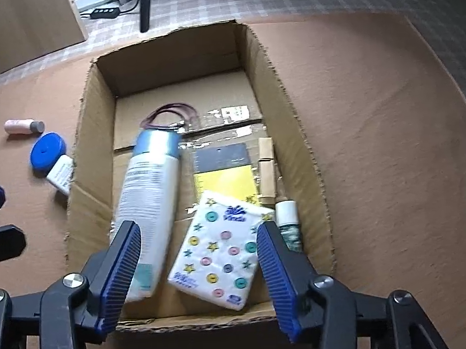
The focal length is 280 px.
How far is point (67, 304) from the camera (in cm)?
6.4
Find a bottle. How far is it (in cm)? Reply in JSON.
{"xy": [147, 202], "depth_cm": 20.9}
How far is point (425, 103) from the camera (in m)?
0.24
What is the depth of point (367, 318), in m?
0.06
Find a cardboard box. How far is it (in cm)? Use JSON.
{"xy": [217, 67], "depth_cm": 30.1}
